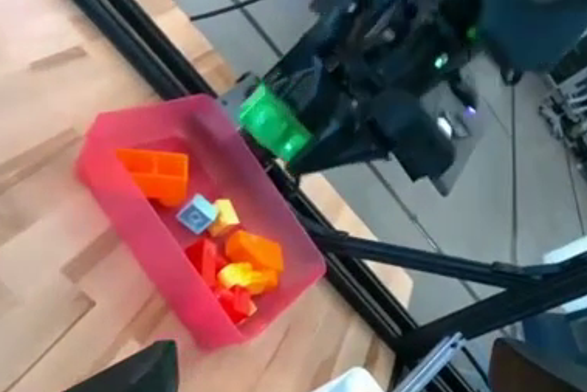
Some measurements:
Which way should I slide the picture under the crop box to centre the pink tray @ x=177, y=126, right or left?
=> right
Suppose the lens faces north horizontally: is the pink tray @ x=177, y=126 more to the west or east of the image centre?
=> west
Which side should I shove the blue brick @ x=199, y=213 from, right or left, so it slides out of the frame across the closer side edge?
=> right
